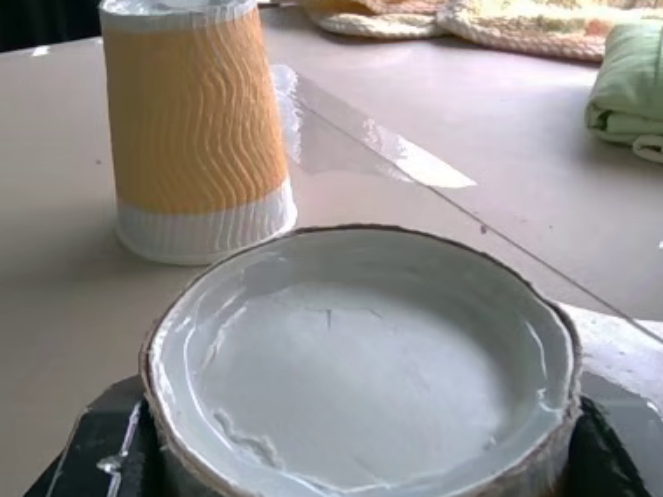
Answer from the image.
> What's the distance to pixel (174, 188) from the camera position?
23.4 cm.
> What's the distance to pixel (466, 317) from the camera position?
9.0 cm.
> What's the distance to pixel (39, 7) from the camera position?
92.0 cm.
